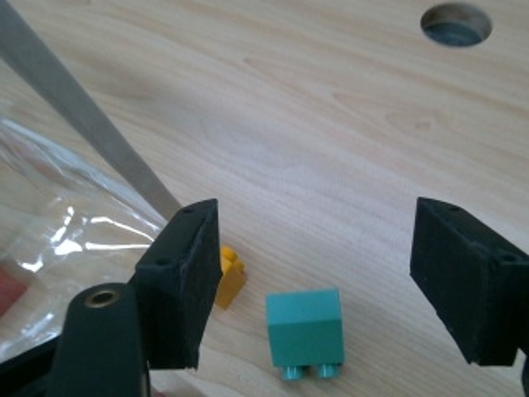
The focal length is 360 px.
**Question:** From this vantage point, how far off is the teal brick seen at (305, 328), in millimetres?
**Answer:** About 149 mm from the camera.

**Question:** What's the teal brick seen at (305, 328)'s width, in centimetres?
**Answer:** Best guess: 3.1 cm.

